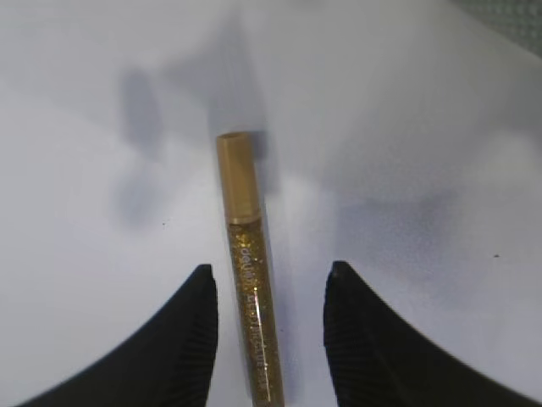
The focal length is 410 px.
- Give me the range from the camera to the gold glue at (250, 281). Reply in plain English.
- The gold glue at (250, 281) sits 161 mm from the camera.
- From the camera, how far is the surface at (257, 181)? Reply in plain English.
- From the viewpoint of this photo, the surface at (257, 181) is 161 mm away.
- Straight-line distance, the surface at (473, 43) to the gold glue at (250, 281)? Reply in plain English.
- distance from the surface at (473, 43) to the gold glue at (250, 281) is roughly 118 mm
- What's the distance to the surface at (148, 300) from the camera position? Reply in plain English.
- The surface at (148, 300) has a depth from the camera of 176 mm.
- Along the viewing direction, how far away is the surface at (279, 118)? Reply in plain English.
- From the viewpoint of this photo, the surface at (279, 118) is 154 mm away.
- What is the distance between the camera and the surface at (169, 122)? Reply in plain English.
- The estimated depth of the surface at (169, 122) from the camera is 153 mm.
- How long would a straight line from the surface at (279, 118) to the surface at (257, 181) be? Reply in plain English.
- In the real scene, the surface at (279, 118) and the surface at (257, 181) are separated by 26 mm, point to point.
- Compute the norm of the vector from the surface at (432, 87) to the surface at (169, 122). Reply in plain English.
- The Euclidean distance from the surface at (432, 87) to the surface at (169, 122) measures 97 mm.
